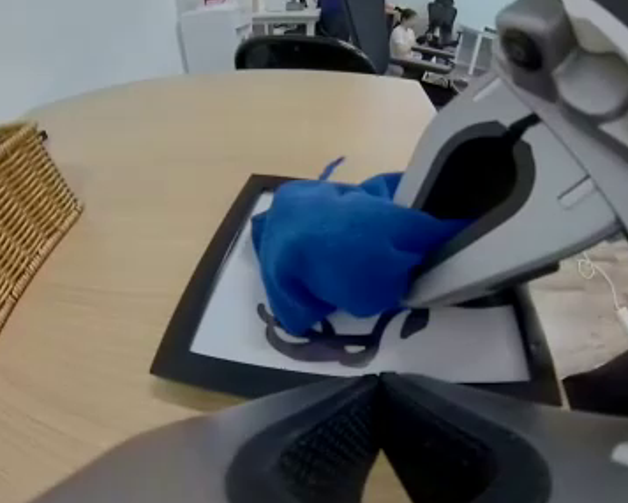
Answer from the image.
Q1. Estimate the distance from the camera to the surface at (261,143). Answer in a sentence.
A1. Measured from the camera, the surface at (261,143) is 26.5 cm away.

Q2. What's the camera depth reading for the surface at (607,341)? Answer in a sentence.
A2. In camera coordinates, the surface at (607,341) has a depth of 71.8 cm.

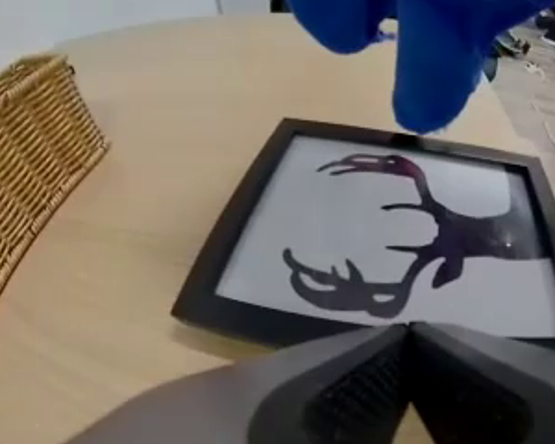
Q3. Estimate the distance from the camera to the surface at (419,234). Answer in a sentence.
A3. Measured from the camera, the surface at (419,234) is 13.6 cm away.

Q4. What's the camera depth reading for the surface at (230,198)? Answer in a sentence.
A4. In camera coordinates, the surface at (230,198) has a depth of 17.7 cm.

